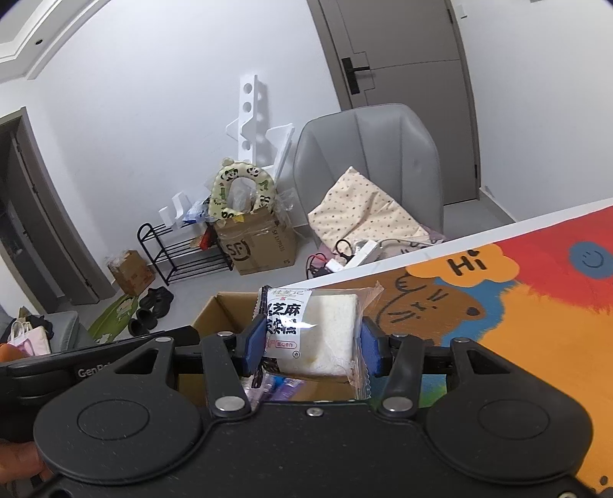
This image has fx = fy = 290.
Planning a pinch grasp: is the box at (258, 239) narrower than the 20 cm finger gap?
no
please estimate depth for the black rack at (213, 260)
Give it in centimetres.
205.3 cm
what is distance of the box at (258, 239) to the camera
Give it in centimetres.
170.5 cm
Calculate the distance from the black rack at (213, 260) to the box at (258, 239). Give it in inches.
22.0 in
